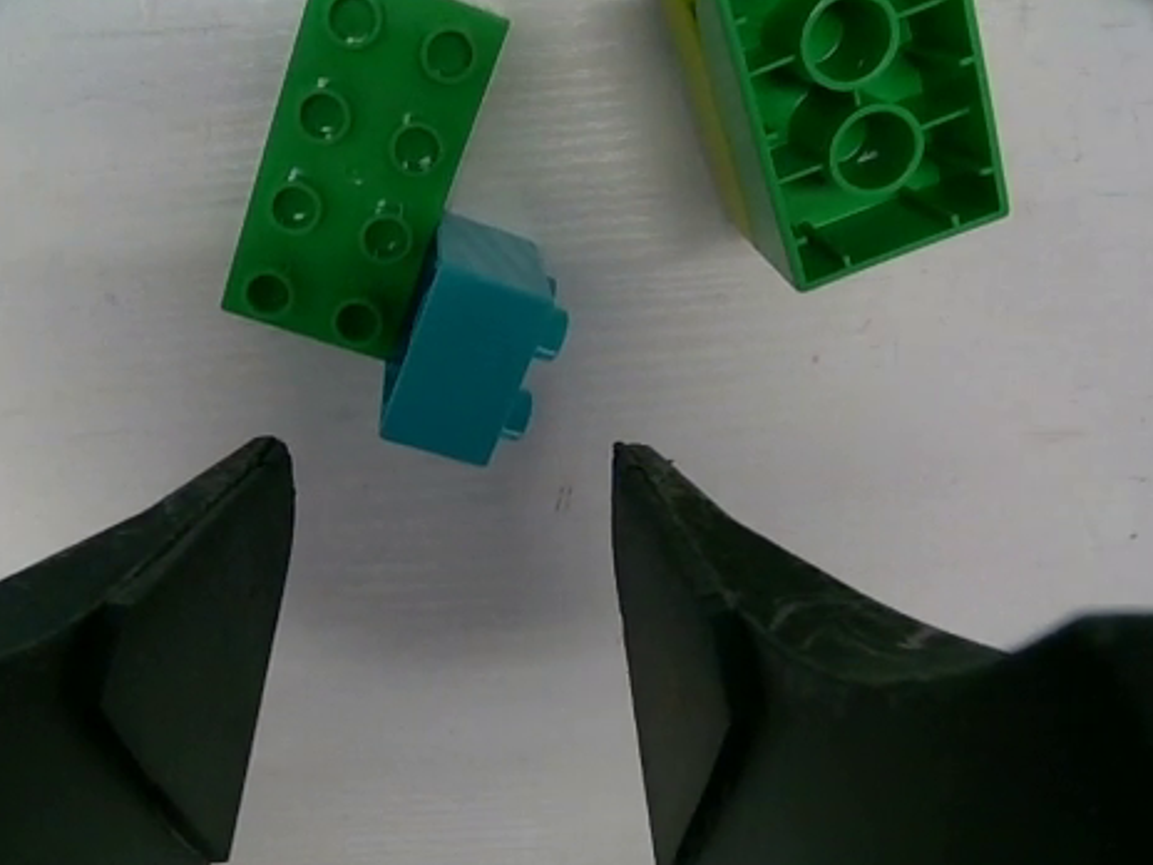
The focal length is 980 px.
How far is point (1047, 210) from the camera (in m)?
0.18
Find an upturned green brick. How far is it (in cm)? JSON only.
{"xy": [856, 73], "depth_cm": 13.1}
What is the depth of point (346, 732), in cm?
22.5
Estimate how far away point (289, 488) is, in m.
0.15
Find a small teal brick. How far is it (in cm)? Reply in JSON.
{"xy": [470, 341], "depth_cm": 15.3}
